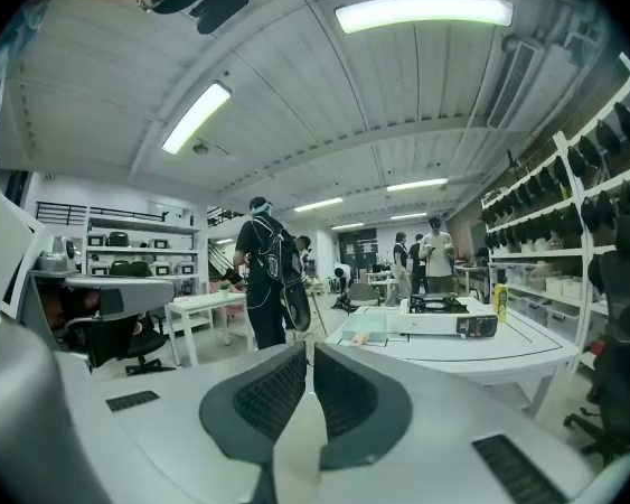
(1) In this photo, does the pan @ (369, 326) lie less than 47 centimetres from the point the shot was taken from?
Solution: no
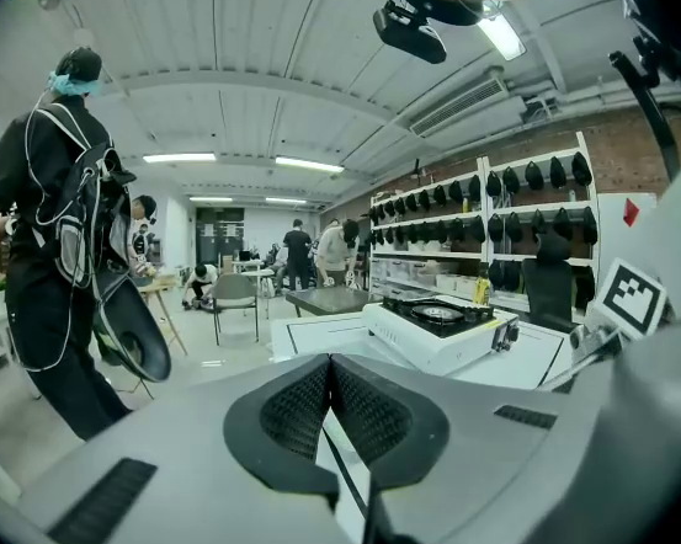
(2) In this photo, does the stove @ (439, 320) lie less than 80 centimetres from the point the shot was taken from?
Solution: yes
